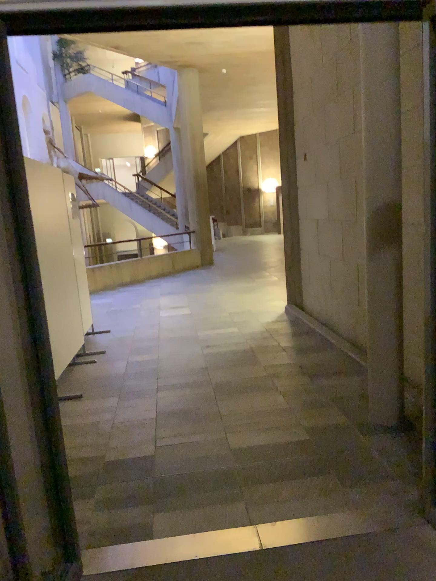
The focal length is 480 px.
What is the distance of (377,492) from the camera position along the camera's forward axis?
2.36 m

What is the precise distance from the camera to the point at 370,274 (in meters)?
2.91

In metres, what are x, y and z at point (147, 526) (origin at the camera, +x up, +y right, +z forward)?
(-1.12, -0.32, 2.23)

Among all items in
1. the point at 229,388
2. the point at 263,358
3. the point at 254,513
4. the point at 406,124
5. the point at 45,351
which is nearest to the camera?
the point at 45,351

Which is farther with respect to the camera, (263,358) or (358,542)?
(263,358)

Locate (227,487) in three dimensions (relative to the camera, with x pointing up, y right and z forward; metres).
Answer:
(-1.05, 0.05, 2.50)

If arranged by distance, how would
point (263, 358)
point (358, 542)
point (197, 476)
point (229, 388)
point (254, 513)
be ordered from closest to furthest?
point (358, 542), point (254, 513), point (197, 476), point (229, 388), point (263, 358)

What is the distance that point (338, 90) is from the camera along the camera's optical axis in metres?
4.64

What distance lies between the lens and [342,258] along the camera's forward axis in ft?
15.4

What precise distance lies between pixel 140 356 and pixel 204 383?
1.10m

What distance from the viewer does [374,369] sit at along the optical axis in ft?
10.0

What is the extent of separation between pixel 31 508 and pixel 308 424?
6.23 feet

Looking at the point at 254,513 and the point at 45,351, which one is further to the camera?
the point at 254,513

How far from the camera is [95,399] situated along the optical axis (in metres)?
3.85

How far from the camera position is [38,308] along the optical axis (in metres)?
1.86

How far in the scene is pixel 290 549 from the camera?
2031 millimetres

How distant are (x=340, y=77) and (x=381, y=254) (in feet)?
8.04

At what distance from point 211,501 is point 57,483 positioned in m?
0.80

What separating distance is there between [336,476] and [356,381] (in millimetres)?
1363

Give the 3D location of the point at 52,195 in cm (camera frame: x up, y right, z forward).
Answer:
(79, -146, 430)

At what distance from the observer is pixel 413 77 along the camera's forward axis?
3.11 meters

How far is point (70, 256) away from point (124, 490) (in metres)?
2.57

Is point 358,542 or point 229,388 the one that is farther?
point 229,388
